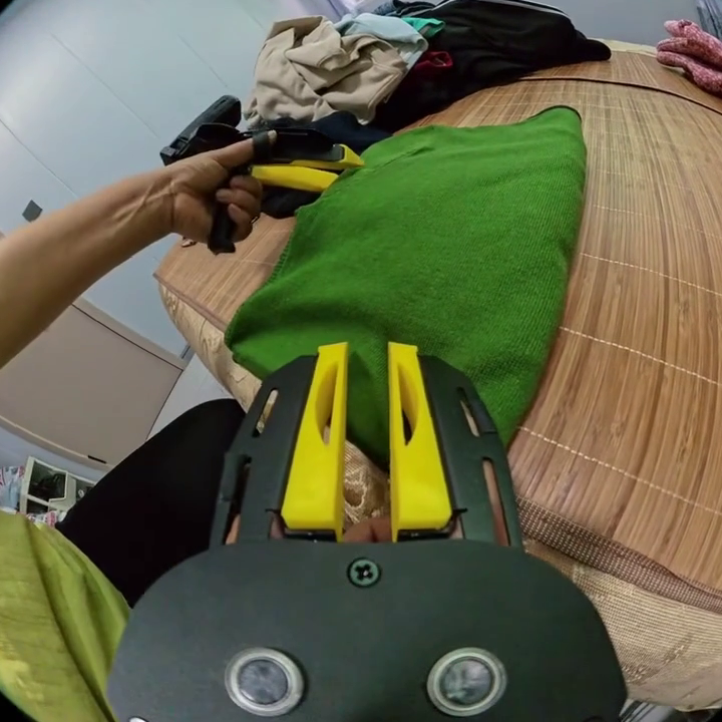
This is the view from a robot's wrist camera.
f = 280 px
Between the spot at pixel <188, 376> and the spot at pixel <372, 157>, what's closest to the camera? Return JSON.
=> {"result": "spot at pixel <372, 157>"}
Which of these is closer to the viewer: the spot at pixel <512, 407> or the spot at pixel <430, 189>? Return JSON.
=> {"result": "spot at pixel <512, 407>"}
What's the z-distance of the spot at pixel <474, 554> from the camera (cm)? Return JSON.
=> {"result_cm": 4.6}
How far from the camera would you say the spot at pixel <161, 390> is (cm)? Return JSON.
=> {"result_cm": 162.2}
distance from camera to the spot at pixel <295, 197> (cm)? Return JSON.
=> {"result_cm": 42.5}
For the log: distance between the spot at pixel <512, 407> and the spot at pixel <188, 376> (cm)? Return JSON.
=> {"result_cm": 193.5}
